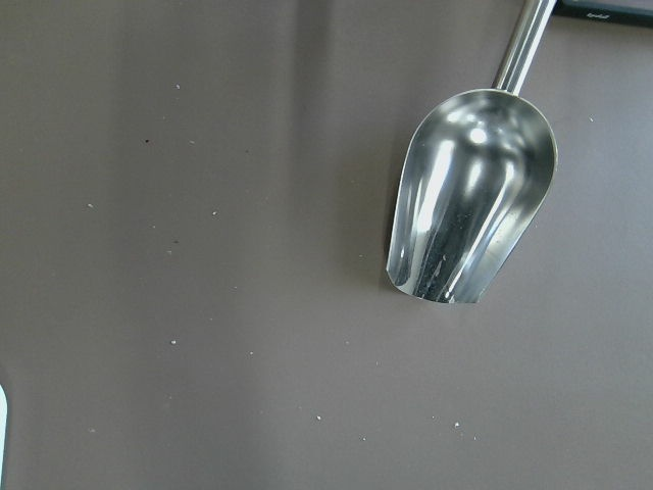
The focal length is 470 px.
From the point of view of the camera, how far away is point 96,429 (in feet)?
1.11

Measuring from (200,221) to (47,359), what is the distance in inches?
5.75

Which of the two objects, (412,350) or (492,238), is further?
(412,350)

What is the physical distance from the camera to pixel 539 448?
1.182ft

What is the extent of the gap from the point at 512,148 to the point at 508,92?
0.04 metres

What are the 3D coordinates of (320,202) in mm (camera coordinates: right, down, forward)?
(-5, -30, 343)

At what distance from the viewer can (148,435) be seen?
1.116 ft

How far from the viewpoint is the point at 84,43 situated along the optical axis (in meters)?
0.33

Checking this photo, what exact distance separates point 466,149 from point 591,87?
0.387ft

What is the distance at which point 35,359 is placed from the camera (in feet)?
1.09

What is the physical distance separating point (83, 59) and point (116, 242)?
0.425ft

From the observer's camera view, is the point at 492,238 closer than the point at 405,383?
Yes

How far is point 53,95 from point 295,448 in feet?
1.00

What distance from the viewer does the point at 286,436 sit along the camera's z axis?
1.139 feet

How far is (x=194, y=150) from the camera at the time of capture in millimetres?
336

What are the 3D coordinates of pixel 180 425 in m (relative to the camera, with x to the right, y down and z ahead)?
(-0.107, 0.132, 0.342)

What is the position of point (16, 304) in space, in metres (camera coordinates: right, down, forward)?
(-0.219, 0.043, 0.331)

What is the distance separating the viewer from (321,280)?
0.34 metres

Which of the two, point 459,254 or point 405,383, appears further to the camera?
point 405,383

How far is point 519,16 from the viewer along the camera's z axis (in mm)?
300

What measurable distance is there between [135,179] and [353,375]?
0.694 feet
